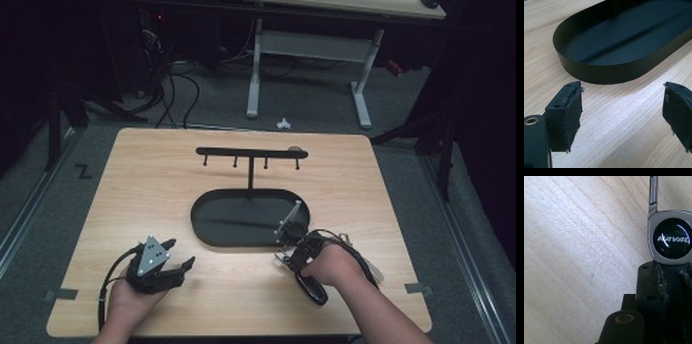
Input: Q: distance between the metal keychain @ (674, 224) and the point at (679, 254)? Report lengths in cm. A rough figure will do.
Output: 1 cm.
Input: From the camera, how far is the point at (565, 319)?
Options: 43 cm | 25 cm | 14 cm
Output: 14 cm
Input: Estimate the real-world distance between the point at (643, 292) and the point at (615, 289).
Options: 4 cm | 5 cm | 8 cm
Output: 5 cm
Input: Please compute the straight-line distance between the point at (565, 319) and the point at (627, 332).
Options: 8 cm | 4 cm
Output: 8 cm
Input: From the camera's point of view, which is nearer: the point at (615, 289) or the point at (643, 292)?
Options: the point at (615, 289) | the point at (643, 292)
Output: the point at (643, 292)
Input: How far does the camera sit from the point at (679, 254)?
Options: 8 cm | 23 cm | 39 cm | 14 cm
Output: 8 cm
Input: With the point at (671, 258) as zero, what's the depth of the point at (555, 203)?
Options: 9 cm | 1 cm | 5 cm | 3 cm
Output: 5 cm
Input: 4 cm: is the metal keychain @ (674, 224) farther than that from the camera?
Options: Yes | No
Output: Yes
